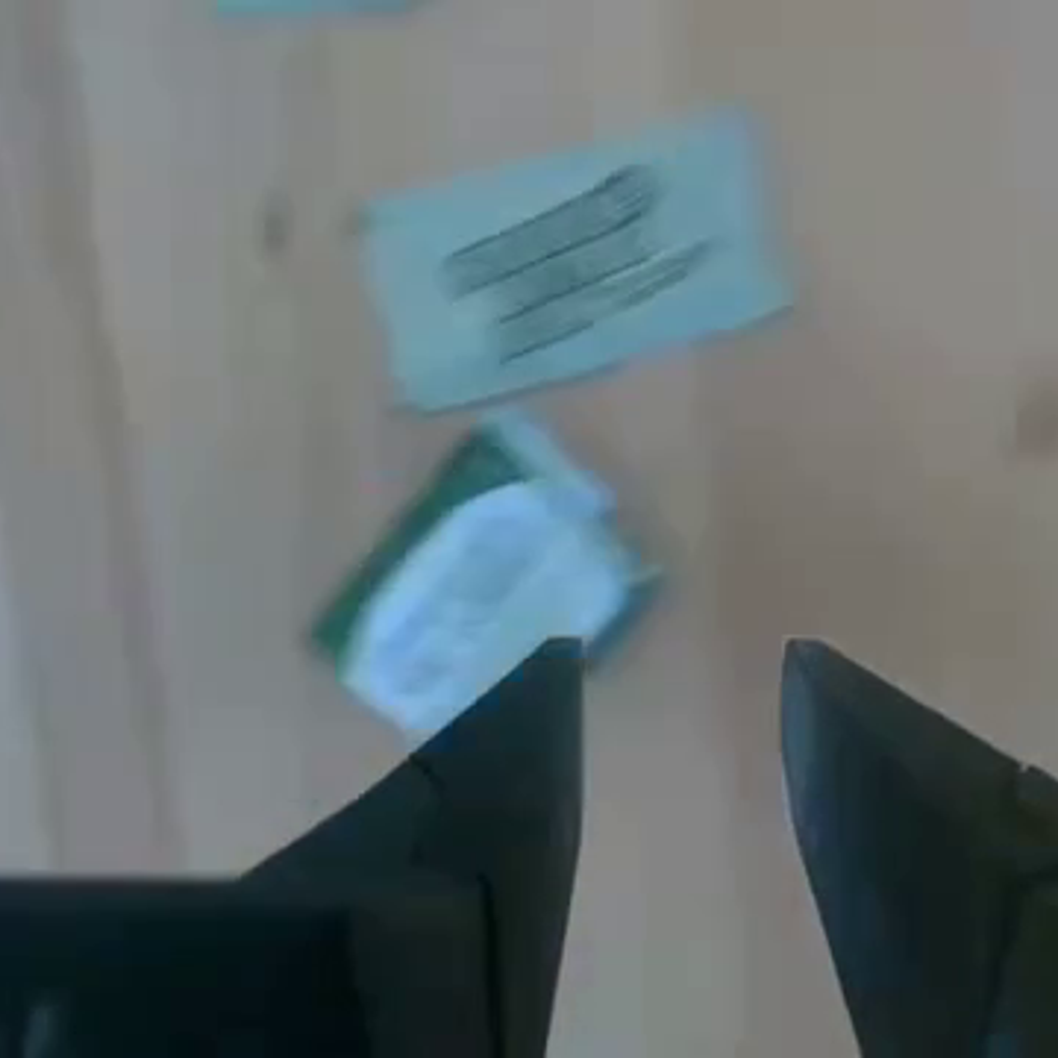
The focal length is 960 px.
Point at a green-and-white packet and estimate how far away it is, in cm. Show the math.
Location: (477, 601)
Edge pixels: (377, 712), (595, 478)
Apparent span = √((595 − 377)² + (712 − 478)²) = 320 px
True span ≈ 5.2 cm
Distance = focal length × true span ÷ apparent span = 960 × 5.2 ÷ 320 = 15.6 cm
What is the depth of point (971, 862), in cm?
6.4
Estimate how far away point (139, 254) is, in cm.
15.2
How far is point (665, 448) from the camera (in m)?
0.147
